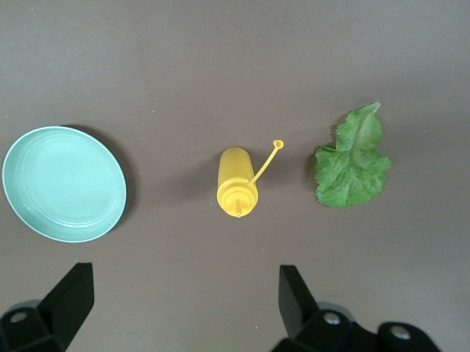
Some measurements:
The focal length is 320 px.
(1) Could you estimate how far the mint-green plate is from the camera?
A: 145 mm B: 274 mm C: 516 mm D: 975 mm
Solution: C
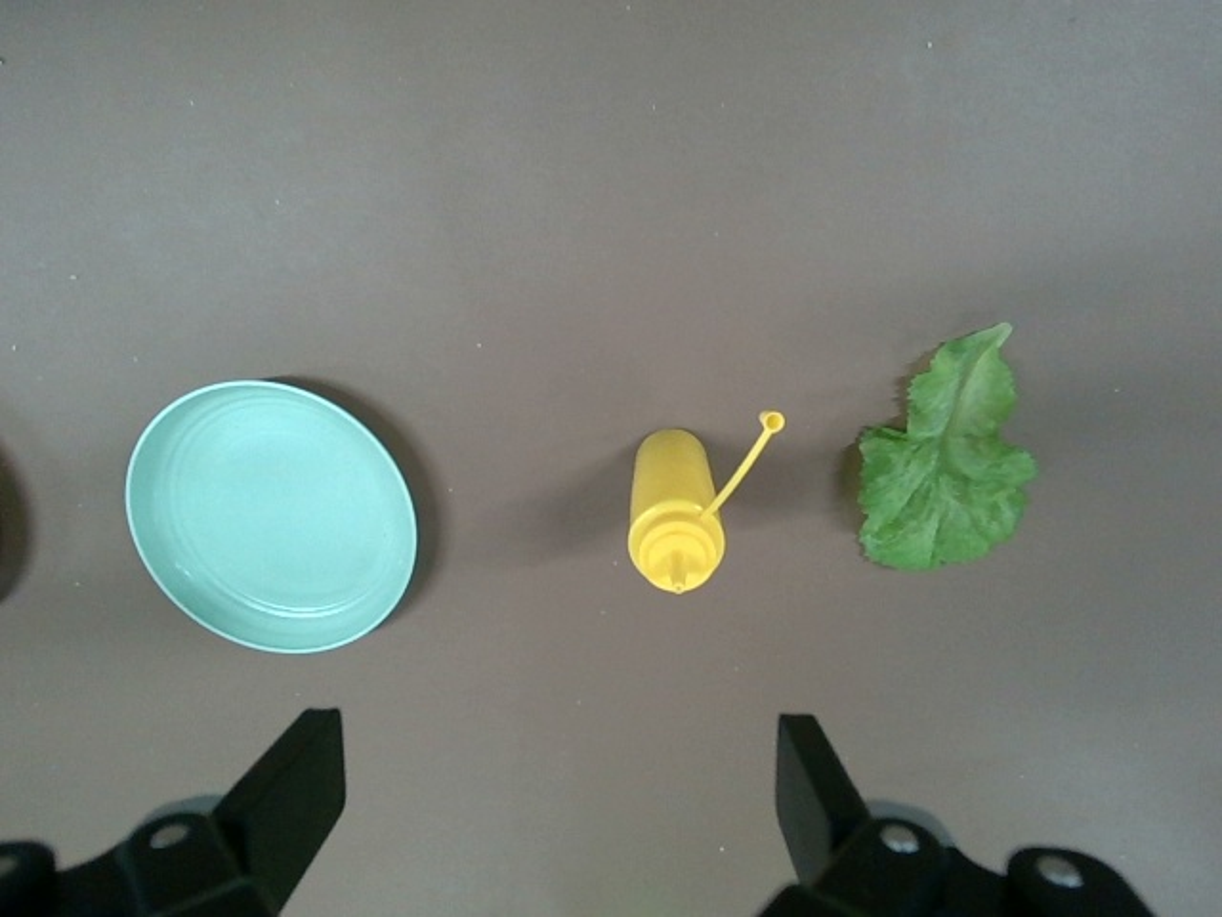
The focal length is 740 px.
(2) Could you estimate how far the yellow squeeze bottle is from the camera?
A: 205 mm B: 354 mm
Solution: B
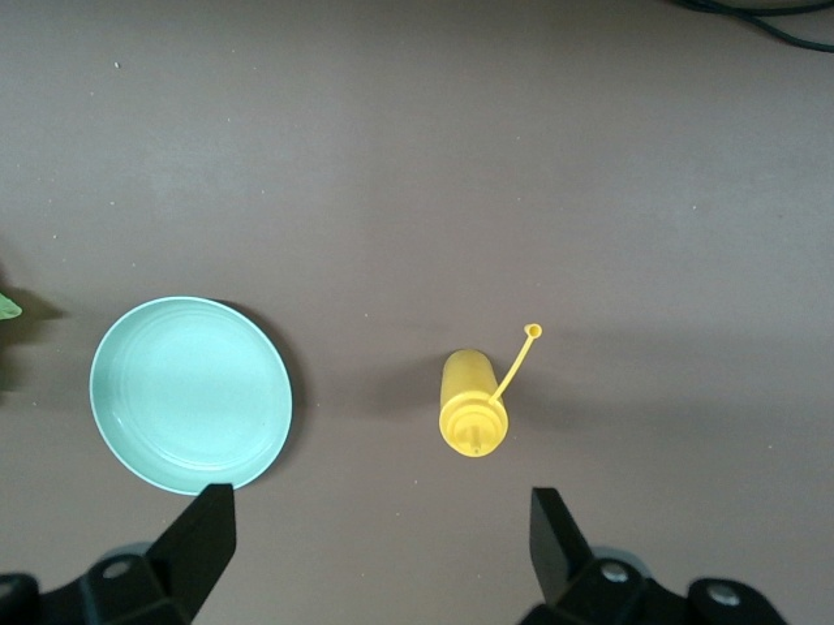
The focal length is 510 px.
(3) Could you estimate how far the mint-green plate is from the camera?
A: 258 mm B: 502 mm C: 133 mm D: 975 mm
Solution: B
